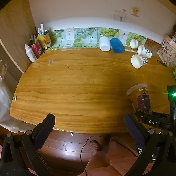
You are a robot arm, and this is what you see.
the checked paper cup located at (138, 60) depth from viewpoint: 350 millimeters
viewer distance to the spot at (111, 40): 423 millimeters
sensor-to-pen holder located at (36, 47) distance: 385 millimeters
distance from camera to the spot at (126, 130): 243 millimeters
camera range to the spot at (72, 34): 474 millimeters
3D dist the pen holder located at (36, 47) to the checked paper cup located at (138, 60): 578 millimeters
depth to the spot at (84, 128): 253 millimeters
